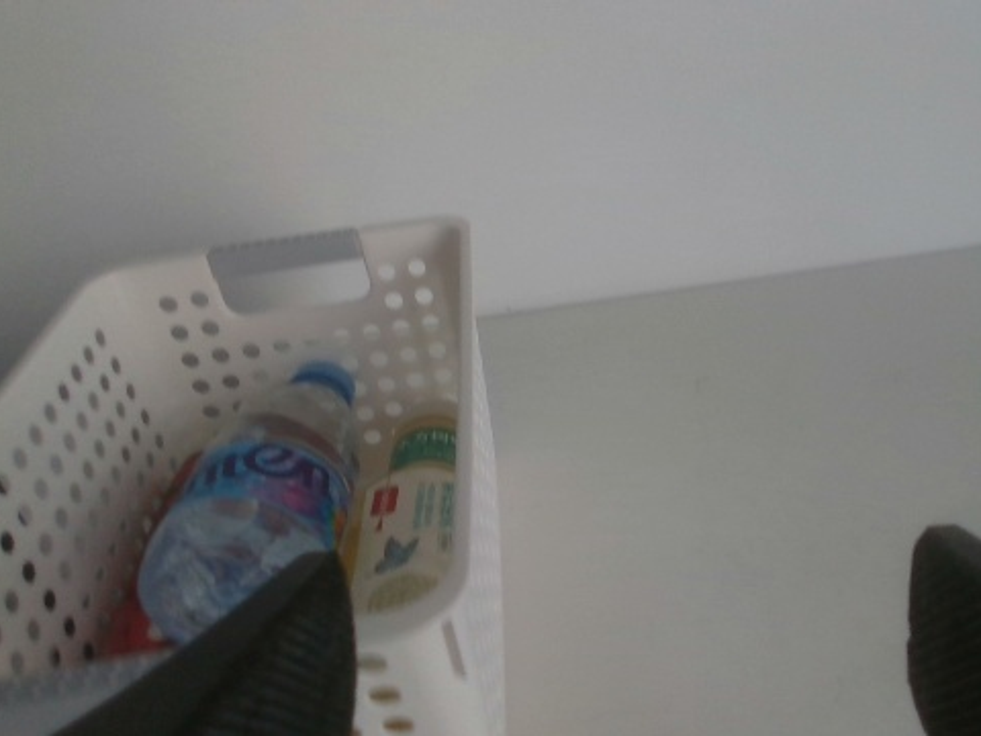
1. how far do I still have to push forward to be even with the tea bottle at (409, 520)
236 mm
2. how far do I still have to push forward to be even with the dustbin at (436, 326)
358 mm
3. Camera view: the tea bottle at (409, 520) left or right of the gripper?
left
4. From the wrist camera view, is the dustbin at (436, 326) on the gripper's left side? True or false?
true
